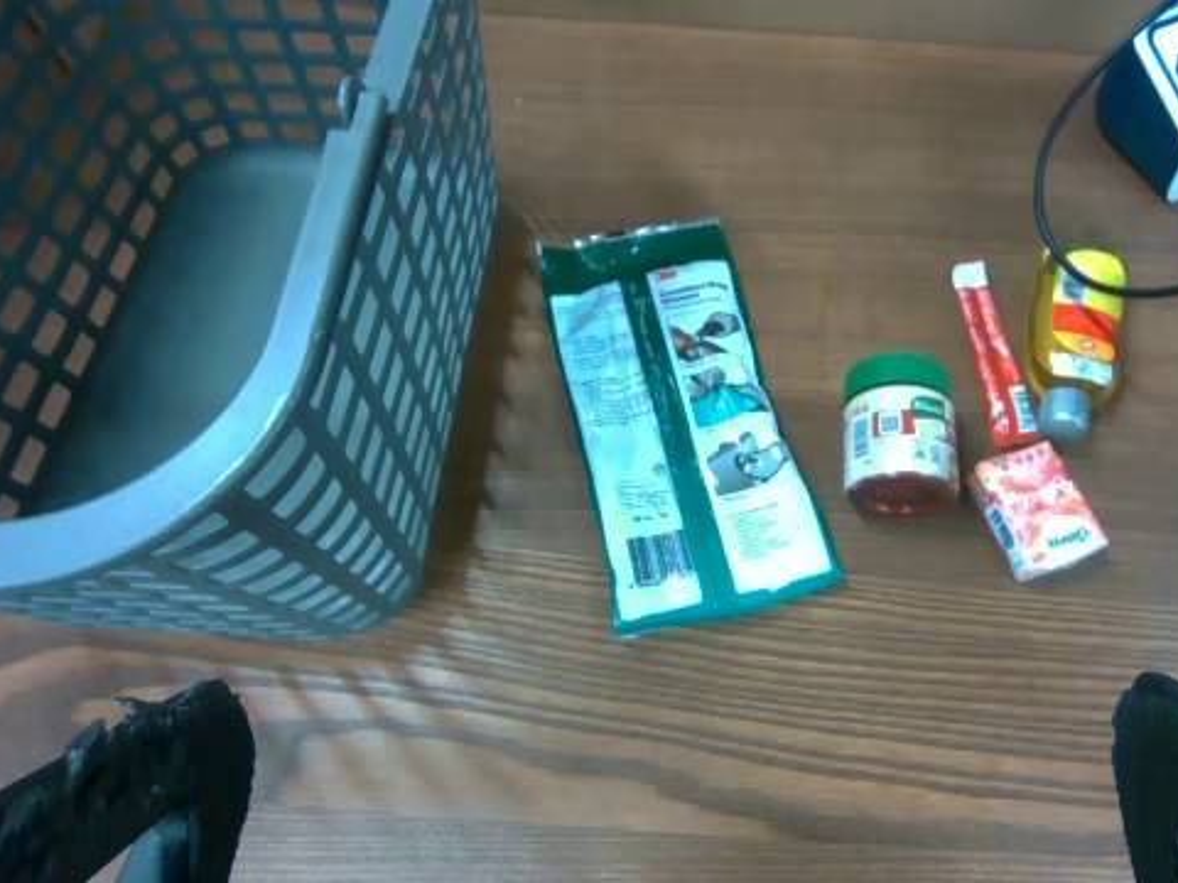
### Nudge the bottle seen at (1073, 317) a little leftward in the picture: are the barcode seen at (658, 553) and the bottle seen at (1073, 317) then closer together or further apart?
closer together

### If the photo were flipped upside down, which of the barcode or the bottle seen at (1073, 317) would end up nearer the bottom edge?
the bottle

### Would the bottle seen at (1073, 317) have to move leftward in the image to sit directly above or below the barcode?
yes

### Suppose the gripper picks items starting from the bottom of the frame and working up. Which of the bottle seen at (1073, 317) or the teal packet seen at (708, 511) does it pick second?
the bottle

